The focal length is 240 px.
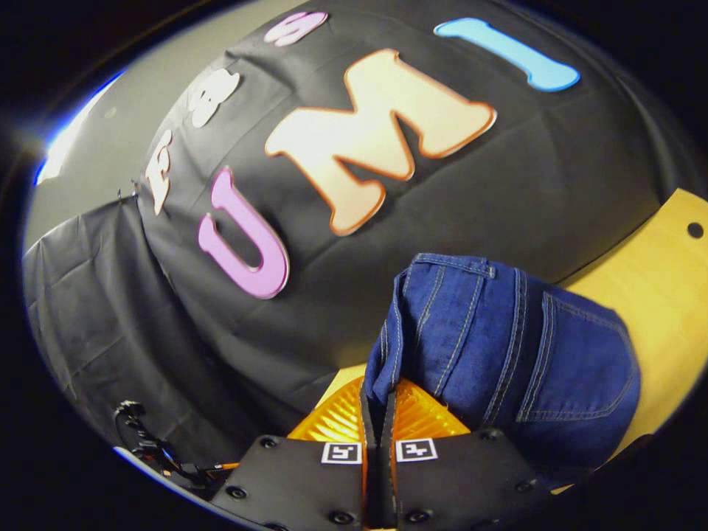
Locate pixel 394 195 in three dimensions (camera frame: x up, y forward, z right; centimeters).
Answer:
(13.4, 37.5, 6.6)

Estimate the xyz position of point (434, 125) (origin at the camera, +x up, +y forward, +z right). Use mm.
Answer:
(256, 298, 121)

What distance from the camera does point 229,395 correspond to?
55.2cm

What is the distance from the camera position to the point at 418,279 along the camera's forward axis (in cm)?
16.0

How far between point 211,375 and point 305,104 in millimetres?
845

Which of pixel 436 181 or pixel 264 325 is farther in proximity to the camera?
pixel 264 325

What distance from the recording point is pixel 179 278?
2.212 feet

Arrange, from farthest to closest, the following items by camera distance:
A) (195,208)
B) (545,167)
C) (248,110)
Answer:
(195,208), (248,110), (545,167)

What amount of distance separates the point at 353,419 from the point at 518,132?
465 mm

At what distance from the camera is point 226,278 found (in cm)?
57.6

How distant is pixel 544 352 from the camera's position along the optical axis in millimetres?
106

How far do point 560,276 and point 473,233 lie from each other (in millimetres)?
210

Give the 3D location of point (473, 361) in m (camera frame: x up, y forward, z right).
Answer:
(-0.060, 0.107, 0.064)

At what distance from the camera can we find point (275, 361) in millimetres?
649

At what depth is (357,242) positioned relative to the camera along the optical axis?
43.0 cm

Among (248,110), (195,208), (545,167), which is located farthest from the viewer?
(195,208)

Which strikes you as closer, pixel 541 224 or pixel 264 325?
pixel 541 224

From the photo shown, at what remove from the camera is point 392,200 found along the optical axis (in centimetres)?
38.0

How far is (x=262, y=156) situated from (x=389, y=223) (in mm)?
299

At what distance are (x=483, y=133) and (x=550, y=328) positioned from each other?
1.121 feet

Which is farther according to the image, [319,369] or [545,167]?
[319,369]

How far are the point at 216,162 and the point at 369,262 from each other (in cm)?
45.3

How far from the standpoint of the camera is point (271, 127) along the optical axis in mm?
376
